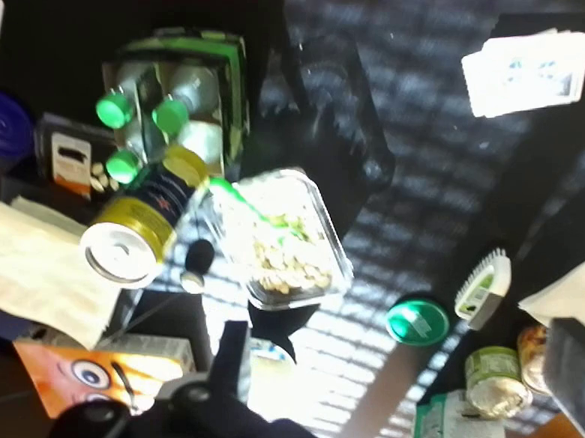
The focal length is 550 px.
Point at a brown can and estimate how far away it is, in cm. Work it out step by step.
Pixel: (532, 357)
Edges: (531, 327), (533, 391)
Size in pixels = sqrt((533 - 531)**2 + (391 - 327)**2) = 64 px
True size ~ 8.8 cm
Depth = focal length * true size / size in pixels = 550 * 8.8 / 64 = 75.6 cm
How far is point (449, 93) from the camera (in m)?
0.583
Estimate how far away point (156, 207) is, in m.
0.435
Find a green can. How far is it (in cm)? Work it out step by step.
Pixel: (495, 381)
Edges: (481, 348), (506, 418)
Size in pixels = sqrt((506 - 481)**2 + (418 - 348)**2) = 74 px
True size ~ 10.7 cm
Depth = focal length * true size / size in pixels = 550 * 10.7 / 74 = 79.5 cm
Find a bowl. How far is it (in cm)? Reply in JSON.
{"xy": [271, 374], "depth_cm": 84.8}
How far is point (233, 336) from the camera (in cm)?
14.2
